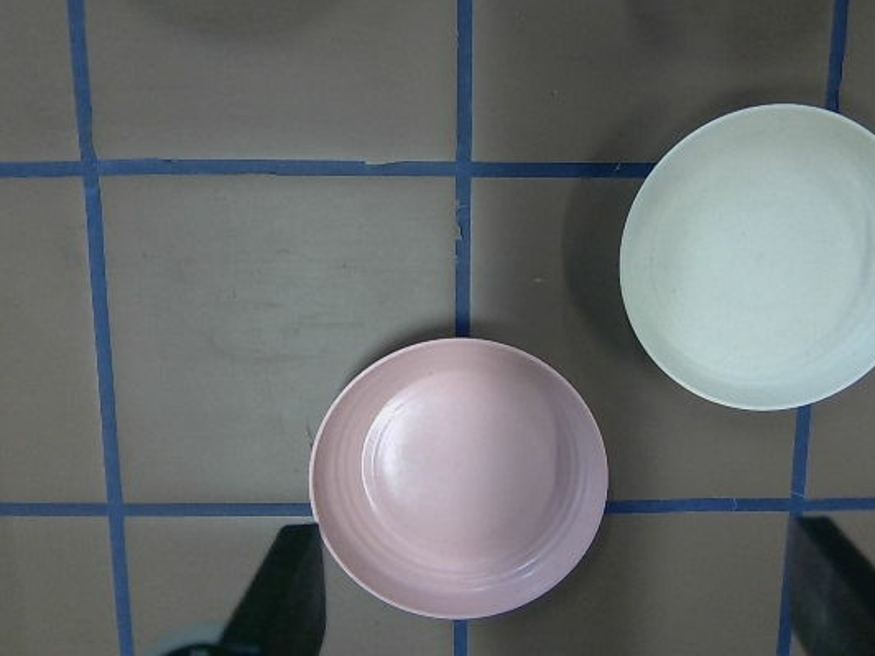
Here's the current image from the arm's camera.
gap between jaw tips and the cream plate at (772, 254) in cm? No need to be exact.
40 cm
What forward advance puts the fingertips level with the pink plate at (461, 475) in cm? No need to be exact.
36 cm
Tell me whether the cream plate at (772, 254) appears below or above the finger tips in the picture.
above
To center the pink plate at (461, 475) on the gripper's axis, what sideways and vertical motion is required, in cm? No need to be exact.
4 cm to the left, 13 cm down
